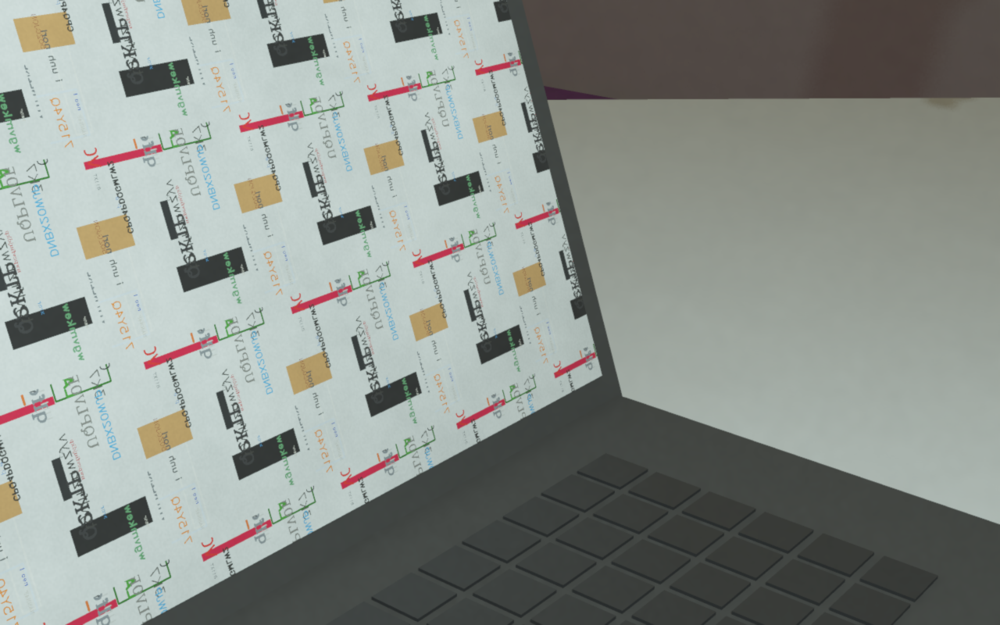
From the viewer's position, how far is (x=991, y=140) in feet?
3.025

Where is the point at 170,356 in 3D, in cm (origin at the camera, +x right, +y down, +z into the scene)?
(-8.3, 1.1, 37.5)

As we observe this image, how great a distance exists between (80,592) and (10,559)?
2.0 cm

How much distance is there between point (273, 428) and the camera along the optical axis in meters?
0.398

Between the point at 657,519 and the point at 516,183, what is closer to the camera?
the point at 657,519

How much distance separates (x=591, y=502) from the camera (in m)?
0.442

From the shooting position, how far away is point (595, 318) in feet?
1.680

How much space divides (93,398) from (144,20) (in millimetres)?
99

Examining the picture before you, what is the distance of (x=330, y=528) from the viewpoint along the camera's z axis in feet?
1.346

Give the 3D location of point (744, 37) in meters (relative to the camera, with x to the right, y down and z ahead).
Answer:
(0.583, -0.656, 3.526)

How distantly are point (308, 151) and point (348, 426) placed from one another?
78 mm

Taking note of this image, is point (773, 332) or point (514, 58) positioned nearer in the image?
point (514, 58)

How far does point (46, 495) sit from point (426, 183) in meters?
0.160

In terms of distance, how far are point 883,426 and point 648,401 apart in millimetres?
84

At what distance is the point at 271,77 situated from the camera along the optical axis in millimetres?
410

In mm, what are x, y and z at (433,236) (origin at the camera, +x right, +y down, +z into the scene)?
(-20, -23, 454)

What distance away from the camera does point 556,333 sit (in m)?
0.494

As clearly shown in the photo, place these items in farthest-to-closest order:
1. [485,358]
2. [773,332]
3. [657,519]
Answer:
[773,332] > [485,358] > [657,519]

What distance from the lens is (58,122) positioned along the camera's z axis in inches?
14.08

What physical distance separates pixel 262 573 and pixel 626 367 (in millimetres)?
216

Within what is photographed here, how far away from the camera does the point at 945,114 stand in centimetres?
98.2

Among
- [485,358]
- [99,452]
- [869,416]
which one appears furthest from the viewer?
[869,416]

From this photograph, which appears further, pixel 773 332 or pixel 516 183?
pixel 773 332
